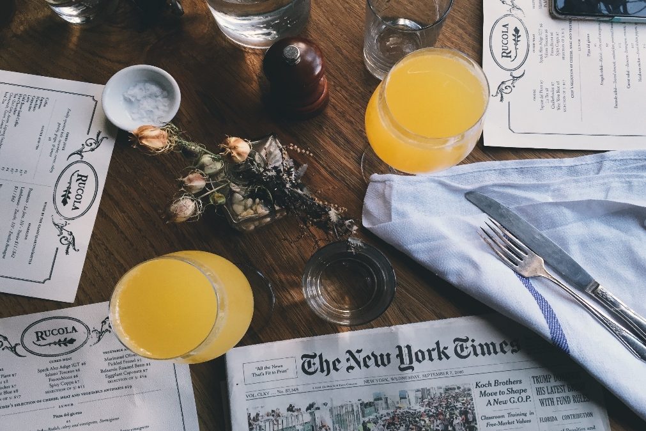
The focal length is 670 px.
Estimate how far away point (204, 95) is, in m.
0.576
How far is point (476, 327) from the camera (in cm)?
54.6
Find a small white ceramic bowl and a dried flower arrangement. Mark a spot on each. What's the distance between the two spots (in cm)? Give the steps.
Small white ceramic bowl: at (125, 83), depth ≈ 56.8 cm
Dried flower arrangement: at (241, 181), depth ≈ 50.2 cm
Difference across the image ≈ 13.7 cm
Depth difference = 56.8 - 50.2 = 6.6 cm
Distance = √(difference across the image² + depth difference²) = √(13.7² + 6.6²) = 15.2 cm
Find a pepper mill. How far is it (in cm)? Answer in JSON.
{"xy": [296, 77], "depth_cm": 50.7}
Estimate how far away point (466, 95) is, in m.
0.505
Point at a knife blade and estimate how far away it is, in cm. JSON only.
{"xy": [534, 240], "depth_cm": 54.1}
